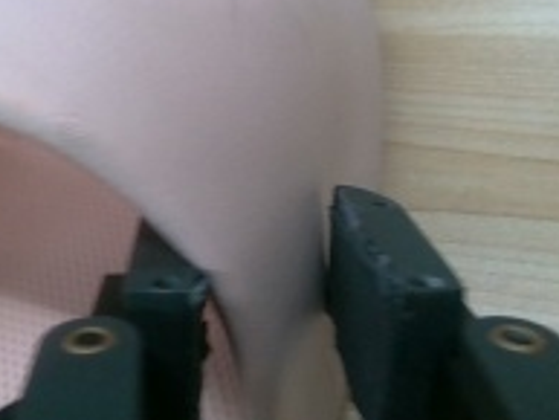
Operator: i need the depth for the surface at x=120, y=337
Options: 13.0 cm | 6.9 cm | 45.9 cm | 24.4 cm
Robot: 6.9 cm
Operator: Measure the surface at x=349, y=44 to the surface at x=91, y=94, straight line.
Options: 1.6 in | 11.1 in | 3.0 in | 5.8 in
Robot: 3.0 in
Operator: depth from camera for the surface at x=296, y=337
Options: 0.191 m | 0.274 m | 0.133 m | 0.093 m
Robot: 0.093 m
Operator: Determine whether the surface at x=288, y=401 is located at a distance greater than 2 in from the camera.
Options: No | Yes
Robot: Yes
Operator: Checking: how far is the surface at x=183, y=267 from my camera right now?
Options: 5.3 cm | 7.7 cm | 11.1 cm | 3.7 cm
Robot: 7.7 cm
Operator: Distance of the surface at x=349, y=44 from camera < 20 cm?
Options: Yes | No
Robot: Yes
